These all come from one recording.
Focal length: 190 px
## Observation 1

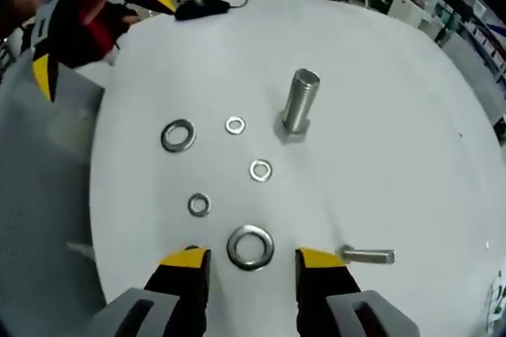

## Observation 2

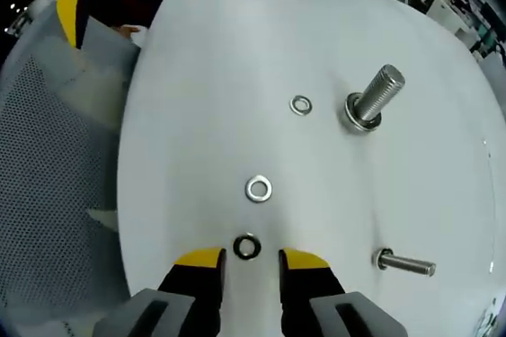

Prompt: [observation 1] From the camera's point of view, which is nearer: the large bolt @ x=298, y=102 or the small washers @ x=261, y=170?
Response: the large bolt

